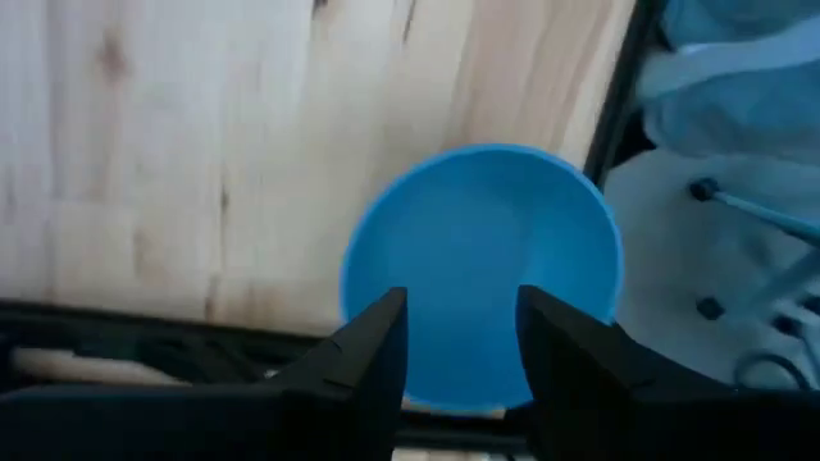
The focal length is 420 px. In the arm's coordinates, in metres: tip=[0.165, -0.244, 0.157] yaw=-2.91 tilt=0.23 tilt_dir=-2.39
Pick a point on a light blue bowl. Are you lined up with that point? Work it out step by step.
Light blue bowl: at (481, 270)
Going straight down, the gripper lands at: (377, 203)
Error right in the picture ≈ 0.068 m
Error up in the picture ≈ -0.045 m
Picture right, in the arm's axes = (cos(yaw), sin(yaw)) = (cos(-2.91), sin(-2.91)) = (-0.973, -0.230)
Picture up, in the arm's axes = (-sin(yaw), cos(yaw)) = (0.230, -0.973)
Move = error right × picture right + error up × picture up = 0.068 × (-0.973, -0.230) + (-0.045) × (0.230, -0.973) = (-0.077, 0.028) m
Goal = tip + move = (0.165, -0.244) + (-0.077, 0.028) = (0.088, -0.216) m
Distance to move = √((-0.077)² + 0.028²) = 0.082 m
Lined up (within 0.02 m)? 0.082 ≥ 0.02, so no
